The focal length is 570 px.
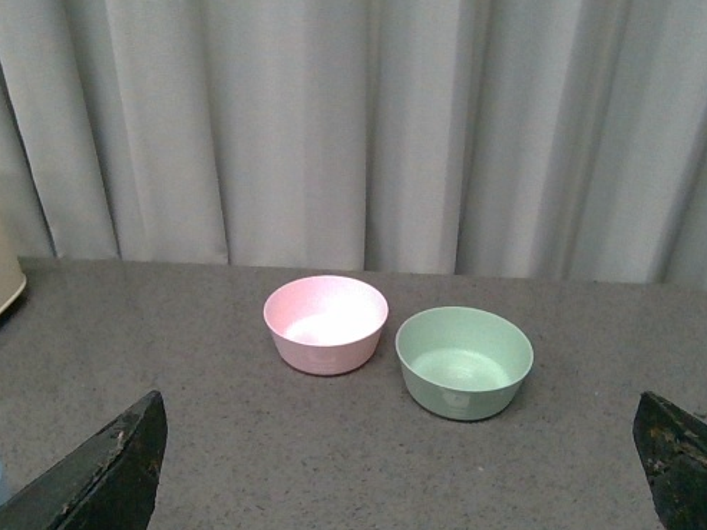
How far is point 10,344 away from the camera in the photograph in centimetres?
57.6

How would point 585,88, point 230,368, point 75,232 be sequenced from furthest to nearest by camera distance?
point 75,232 > point 585,88 > point 230,368

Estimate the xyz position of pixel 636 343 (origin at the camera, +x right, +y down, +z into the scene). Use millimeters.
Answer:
(288, 80, 583)

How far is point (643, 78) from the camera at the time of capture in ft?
2.02

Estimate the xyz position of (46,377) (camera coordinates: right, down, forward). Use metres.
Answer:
(-0.292, 0.107, 0.531)

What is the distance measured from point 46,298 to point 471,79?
0.54 metres

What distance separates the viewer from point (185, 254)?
717 mm

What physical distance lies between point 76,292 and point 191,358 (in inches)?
8.11

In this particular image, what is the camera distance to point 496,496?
1.360 feet

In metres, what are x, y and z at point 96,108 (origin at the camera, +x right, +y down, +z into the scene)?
(-0.289, -0.177, 0.639)

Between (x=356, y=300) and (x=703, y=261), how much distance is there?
45.0 cm

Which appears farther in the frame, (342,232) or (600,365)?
(342,232)

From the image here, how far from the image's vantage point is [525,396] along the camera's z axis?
1.675 feet

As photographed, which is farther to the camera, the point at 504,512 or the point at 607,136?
the point at 607,136

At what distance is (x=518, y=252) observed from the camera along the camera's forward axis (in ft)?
2.32

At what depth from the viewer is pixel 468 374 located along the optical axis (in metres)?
0.53

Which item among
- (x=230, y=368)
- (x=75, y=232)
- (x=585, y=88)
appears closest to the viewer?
(x=230, y=368)

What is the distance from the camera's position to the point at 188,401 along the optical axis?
0.50m

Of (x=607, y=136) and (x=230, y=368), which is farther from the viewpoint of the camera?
(x=607, y=136)

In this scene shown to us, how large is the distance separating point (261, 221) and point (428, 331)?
0.27 meters

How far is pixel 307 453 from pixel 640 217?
483 mm

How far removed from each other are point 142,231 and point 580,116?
0.53 meters

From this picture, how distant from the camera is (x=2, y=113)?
63.1 cm
